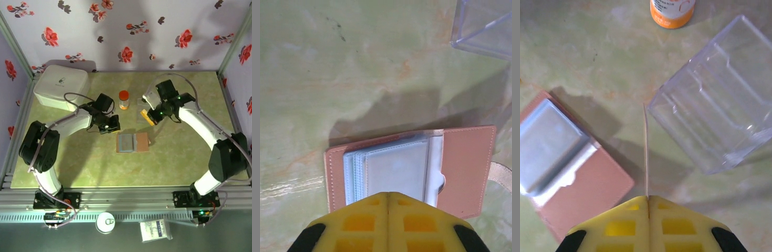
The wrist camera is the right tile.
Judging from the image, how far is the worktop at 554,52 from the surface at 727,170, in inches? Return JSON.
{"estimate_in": 10.0}
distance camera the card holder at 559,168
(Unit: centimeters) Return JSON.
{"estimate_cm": 23.0}
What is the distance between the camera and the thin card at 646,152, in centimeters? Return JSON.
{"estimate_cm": 24.0}
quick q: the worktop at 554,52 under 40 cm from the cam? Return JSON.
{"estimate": true}
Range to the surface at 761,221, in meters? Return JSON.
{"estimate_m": 0.229}
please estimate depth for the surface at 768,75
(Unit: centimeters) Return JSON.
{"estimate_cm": 24.3}
